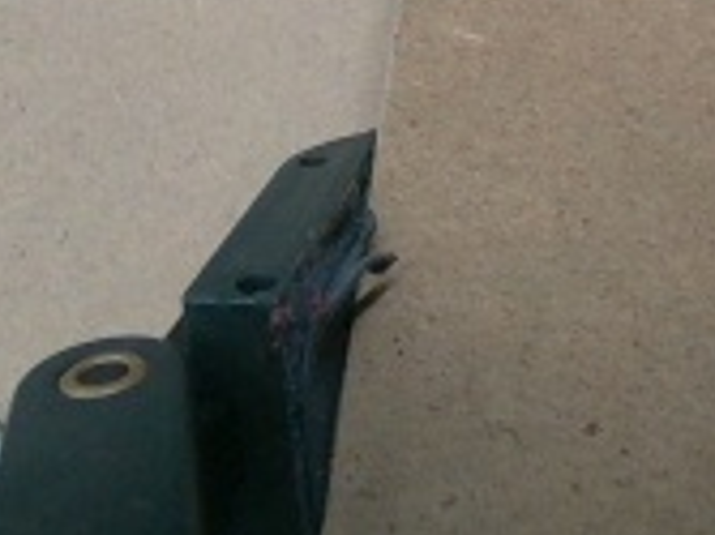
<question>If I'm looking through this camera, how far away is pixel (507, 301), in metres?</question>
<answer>0.086</answer>
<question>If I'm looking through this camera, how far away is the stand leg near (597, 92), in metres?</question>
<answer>0.102</answer>
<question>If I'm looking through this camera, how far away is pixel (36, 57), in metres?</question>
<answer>0.163</answer>
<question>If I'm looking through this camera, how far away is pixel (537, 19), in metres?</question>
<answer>0.112</answer>
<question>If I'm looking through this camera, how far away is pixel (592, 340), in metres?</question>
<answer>0.083</answer>
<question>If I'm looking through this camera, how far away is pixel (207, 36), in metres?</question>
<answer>0.146</answer>
